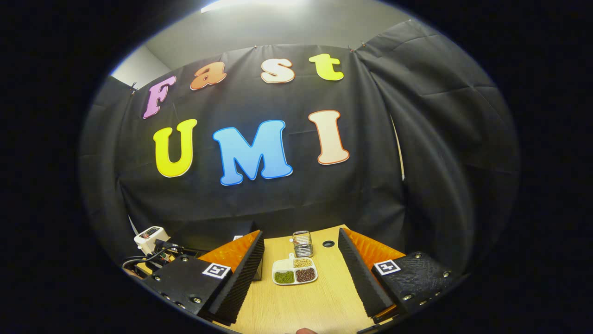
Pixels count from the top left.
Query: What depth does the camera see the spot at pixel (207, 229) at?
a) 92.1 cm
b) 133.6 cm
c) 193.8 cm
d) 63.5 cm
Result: d
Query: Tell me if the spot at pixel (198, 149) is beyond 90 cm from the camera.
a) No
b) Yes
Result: a
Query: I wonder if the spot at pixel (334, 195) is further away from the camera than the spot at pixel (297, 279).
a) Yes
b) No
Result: a
